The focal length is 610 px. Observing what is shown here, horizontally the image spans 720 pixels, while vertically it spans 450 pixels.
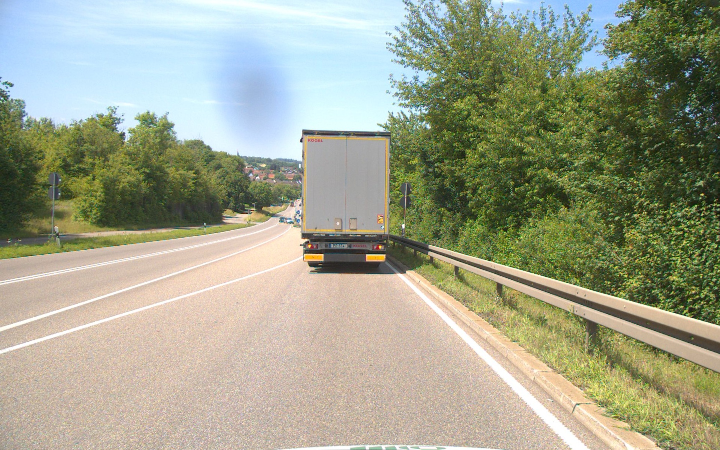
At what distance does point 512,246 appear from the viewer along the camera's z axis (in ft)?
60.4

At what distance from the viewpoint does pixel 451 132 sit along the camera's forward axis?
23995 mm

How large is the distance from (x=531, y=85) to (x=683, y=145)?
8.51 meters

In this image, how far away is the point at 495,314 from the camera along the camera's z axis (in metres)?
9.35

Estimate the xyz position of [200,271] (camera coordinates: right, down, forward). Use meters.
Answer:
(-4.80, 1.38, 17.56)

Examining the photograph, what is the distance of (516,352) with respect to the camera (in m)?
6.82

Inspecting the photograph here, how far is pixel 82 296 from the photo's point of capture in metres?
11.9

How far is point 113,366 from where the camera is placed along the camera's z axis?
20.7 feet

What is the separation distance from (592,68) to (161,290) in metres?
9.50

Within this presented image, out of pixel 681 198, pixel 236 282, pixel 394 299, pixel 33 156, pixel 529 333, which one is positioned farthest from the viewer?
pixel 33 156

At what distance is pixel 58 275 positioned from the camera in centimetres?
1606

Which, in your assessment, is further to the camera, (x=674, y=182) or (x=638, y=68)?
(x=638, y=68)

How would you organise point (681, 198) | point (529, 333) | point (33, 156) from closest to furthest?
point (529, 333), point (681, 198), point (33, 156)

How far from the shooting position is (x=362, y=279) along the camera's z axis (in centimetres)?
1612

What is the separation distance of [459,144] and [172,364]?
63.1ft

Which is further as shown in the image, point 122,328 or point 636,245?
point 636,245

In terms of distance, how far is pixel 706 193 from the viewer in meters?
9.15

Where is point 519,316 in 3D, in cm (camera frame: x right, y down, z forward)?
(226, 133, 891)

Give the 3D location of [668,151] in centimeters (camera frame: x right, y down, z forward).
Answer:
(520, -115, 1043)

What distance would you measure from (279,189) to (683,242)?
35.9 ft

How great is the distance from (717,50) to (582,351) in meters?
3.80

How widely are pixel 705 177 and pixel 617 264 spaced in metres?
2.73

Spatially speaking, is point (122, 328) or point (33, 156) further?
point (33, 156)
